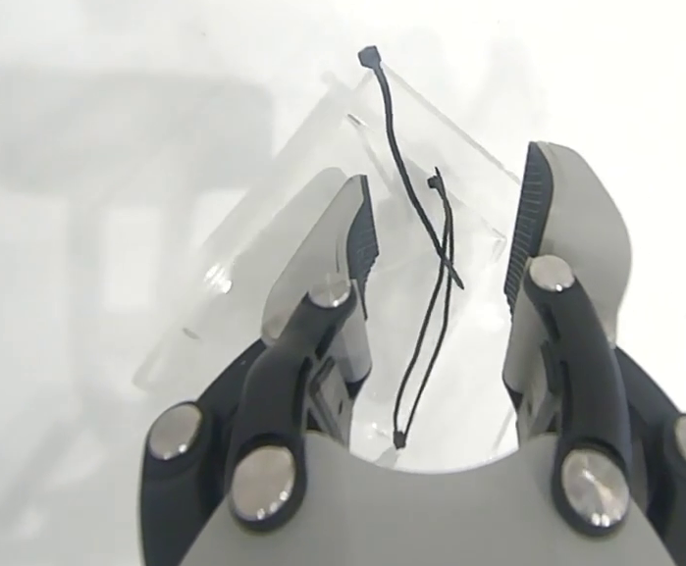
<question>Check whether the distance from the camera to point <111, 458> is below 12 centimetres.</question>
<answer>nope</answer>
<question>From the camera's point of view, which is nearer: point <267, 435> or point <353, 115>? Reply in plain English.</question>
<answer>It's point <267, 435>.</answer>
<question>Under 4 centimetres from the camera, point <619, 265>?</question>
<answer>nope</answer>
<question>Measure how far point <111, 458> and point <625, 202> are from each other. No need to be exact. Reply in plain English.</question>
<answer>Around 21 centimetres, point to point.</answer>
<question>Is it the case that point <654, 244> lies farther from the camera than point <533, 456>?</question>
<answer>yep</answer>
<question>How much distance separates the camera from point <625, 202>? No need to be exact. Reply in plain English.</question>
<answer>The camera is 18 centimetres from point <625, 202>.</answer>
<question>Please give distance of point <619, 265> from point <353, 115>. No need to be exact. Reply in plain English.</question>
<answer>About 10 centimetres, straight-line.</answer>
